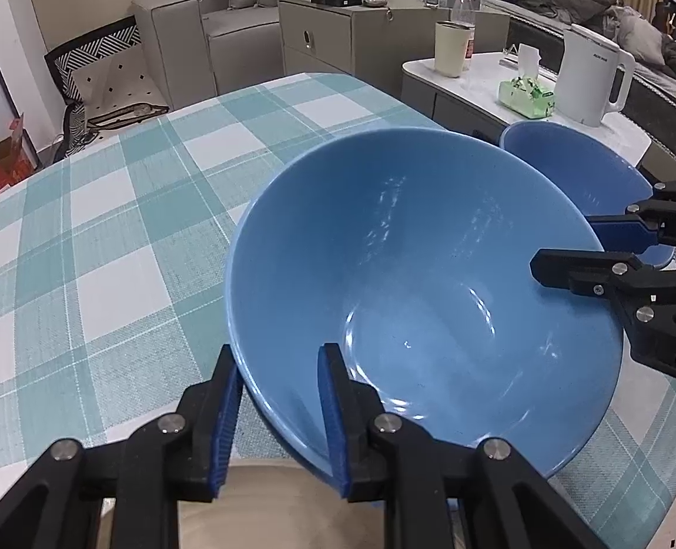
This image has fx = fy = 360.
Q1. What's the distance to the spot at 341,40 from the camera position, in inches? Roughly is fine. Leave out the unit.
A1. 31

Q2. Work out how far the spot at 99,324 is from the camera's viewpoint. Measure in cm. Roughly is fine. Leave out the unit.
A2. 23

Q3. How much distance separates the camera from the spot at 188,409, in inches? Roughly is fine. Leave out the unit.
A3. 3

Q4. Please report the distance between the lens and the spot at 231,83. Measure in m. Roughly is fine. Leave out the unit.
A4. 1.25

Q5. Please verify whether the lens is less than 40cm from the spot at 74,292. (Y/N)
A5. Y

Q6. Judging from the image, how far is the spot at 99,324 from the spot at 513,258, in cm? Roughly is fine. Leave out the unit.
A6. 28

